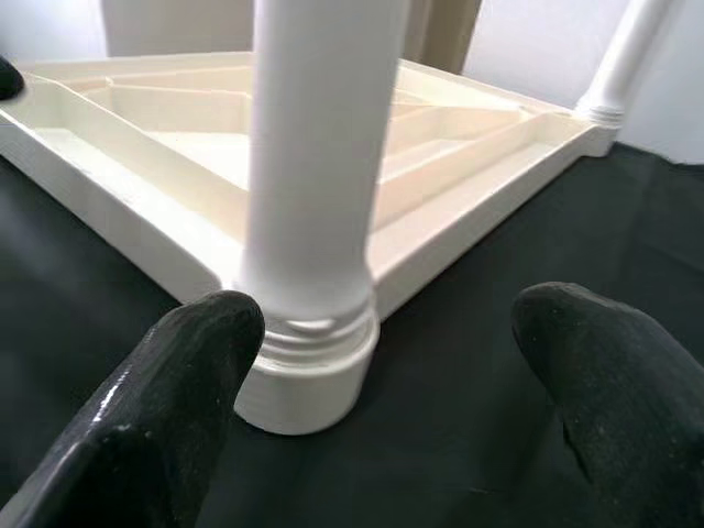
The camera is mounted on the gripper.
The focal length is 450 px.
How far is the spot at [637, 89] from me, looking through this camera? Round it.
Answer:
48 cm.
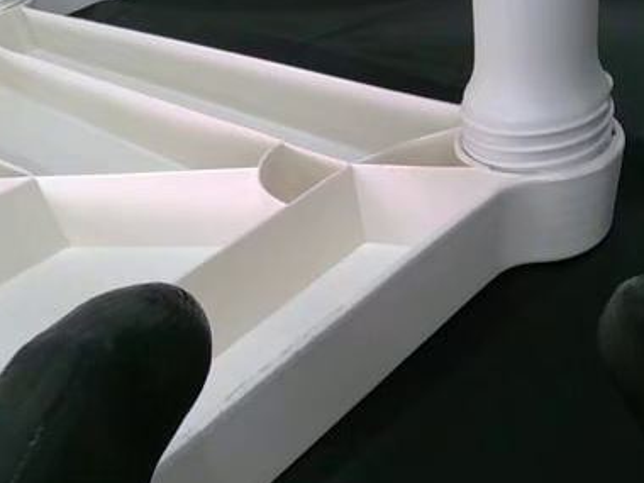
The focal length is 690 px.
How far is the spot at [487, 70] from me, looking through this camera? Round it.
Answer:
21 cm.
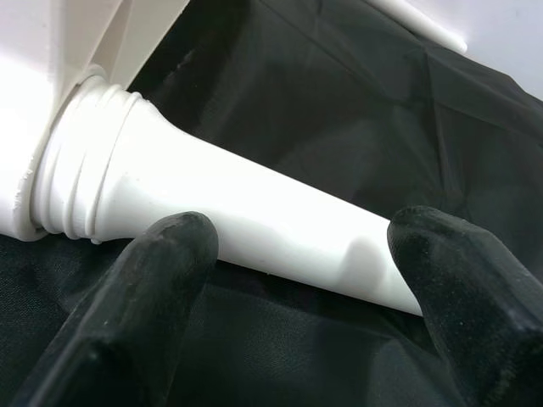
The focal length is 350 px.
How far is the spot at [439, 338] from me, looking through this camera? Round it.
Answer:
7 cm.
